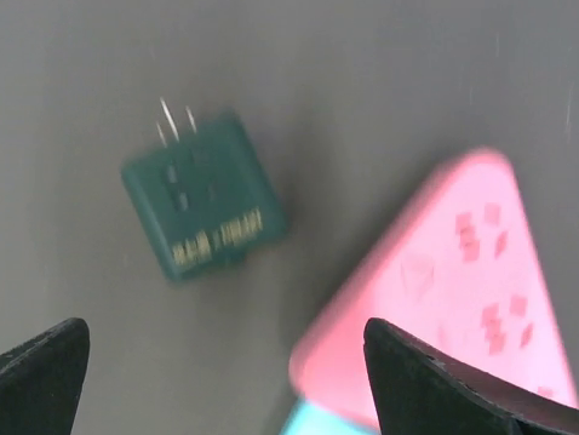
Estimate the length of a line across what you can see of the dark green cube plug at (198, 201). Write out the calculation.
Real size ≈ 5.6 cm
Endpoints: (144, 228), (263, 171)
Size in the image = √((263 - 144)² + (228 - 171)²) = 132 px
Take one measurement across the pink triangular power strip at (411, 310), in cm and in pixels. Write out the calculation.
Real size ≈ 11.3 cm
Endpoints: (298, 343), (542, 274)
Size in the image = √((542 - 298)² + (343 - 274)²) = 254 px
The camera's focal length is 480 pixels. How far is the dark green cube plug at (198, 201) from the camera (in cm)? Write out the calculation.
Distance = focal length × real size / size in the image = 480 × 5.6 / 132 = 20.4 cm
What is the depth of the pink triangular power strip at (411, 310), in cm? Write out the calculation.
Distance = focal length × real size / size in the image = 480 × 11.3 / 254 = 21.4 cm
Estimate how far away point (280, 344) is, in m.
0.249
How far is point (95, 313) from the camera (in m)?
0.259
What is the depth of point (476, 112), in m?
0.235
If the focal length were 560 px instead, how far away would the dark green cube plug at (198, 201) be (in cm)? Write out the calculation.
Distance = focal length × real size / size in the image = 560 × 5.6 / 132 = 23.8 cm
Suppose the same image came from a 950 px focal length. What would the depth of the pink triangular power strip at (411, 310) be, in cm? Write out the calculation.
Distance = focal length × real size / size in the image = 950 × 11.3 / 254 = 42.3 cm
